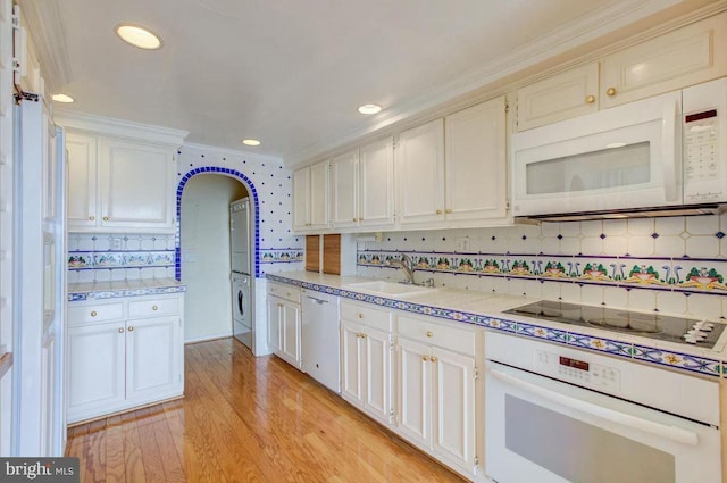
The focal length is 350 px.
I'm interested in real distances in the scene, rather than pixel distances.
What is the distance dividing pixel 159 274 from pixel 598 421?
11.2 feet

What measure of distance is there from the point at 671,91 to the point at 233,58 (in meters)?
1.93

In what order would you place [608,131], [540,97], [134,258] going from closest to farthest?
[608,131] → [540,97] → [134,258]

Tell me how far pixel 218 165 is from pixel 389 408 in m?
2.82

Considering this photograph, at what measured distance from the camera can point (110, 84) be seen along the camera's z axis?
212cm

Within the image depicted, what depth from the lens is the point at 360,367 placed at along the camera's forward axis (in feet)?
8.13

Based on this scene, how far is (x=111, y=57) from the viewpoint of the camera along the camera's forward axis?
1804 millimetres

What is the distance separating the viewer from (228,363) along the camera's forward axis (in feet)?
11.8

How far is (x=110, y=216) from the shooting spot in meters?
2.82

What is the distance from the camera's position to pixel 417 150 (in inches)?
96.3

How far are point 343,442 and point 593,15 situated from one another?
2543 millimetres

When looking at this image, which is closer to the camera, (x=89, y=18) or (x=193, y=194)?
(x=89, y=18)

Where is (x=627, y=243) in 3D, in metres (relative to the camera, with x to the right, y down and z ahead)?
(1.31, 0.01, 1.75)

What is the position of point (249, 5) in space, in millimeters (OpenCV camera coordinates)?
(-457, -945, 1409)

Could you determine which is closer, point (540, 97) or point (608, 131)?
point (608, 131)

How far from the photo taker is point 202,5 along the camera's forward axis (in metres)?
1.41

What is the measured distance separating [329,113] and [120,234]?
84.5 inches

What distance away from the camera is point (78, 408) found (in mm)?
2428

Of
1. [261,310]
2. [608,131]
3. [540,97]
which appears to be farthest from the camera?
[261,310]

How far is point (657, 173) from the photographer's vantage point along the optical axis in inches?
52.2

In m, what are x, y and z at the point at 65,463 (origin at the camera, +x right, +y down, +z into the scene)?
(-1.35, 1.00, 1.59)

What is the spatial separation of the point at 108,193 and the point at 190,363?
1.84 m

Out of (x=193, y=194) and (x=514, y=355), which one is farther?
(x=193, y=194)
